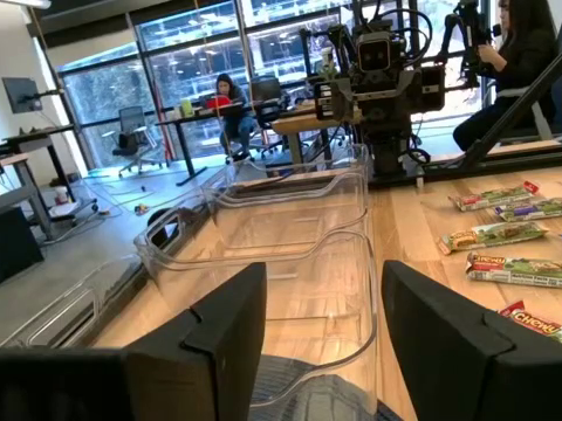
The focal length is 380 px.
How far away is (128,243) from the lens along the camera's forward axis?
312.0cm

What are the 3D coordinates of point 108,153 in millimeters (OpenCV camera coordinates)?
(-2246, -738, 4993)

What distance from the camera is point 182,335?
65 mm

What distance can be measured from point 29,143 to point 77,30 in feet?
5.46

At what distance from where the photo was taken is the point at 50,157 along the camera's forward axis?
159.17 inches

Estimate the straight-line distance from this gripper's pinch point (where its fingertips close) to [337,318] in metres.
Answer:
0.30

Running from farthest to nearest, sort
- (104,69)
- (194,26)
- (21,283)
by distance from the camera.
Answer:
(104,69)
(194,26)
(21,283)

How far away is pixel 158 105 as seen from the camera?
4630mm

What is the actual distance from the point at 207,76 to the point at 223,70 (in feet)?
0.66

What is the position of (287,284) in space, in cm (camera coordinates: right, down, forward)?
(0.8, 9.3, 47.3)

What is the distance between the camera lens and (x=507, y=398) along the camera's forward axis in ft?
0.17

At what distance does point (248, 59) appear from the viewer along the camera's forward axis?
409.7cm

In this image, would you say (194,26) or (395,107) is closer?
(395,107)

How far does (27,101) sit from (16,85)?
0.15 m

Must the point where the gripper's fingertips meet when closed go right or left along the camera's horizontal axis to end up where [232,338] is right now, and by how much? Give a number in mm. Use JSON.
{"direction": "left", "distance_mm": 22}

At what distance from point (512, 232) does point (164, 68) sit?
15.291 feet

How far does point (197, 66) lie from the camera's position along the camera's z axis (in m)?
4.39

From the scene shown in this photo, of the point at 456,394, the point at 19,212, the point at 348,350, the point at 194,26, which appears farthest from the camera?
the point at 194,26

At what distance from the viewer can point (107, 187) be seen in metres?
4.60

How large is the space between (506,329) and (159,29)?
495.7cm

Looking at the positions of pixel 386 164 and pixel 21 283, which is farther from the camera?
pixel 21 283

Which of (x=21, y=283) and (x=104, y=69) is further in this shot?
(x=104, y=69)

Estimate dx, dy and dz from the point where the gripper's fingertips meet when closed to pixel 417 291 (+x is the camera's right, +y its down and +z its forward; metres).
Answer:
(0.017, -0.002, -0.027)

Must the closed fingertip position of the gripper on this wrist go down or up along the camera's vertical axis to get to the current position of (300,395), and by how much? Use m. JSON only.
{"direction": "down", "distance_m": 0.129}

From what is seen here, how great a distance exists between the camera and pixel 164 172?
15.788ft

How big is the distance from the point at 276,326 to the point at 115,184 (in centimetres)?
476.7

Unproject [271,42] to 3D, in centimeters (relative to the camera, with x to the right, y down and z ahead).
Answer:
(-10.5, -180.0, 407.7)
